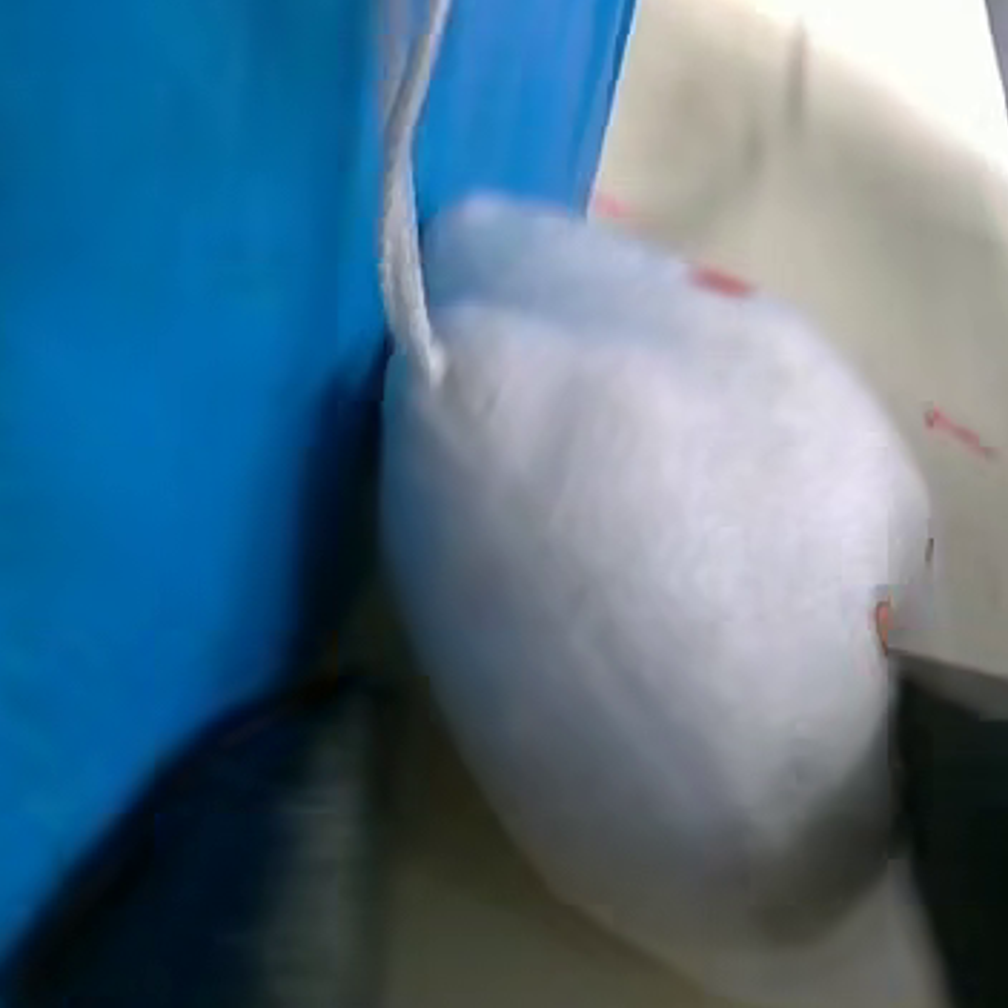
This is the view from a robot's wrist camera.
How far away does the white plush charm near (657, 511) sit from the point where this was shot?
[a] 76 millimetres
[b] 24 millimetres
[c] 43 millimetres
[a] 76 millimetres
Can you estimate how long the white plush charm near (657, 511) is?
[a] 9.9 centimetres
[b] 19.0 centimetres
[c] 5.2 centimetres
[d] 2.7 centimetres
[c] 5.2 centimetres
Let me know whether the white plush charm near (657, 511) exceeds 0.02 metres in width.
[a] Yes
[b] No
[a] Yes
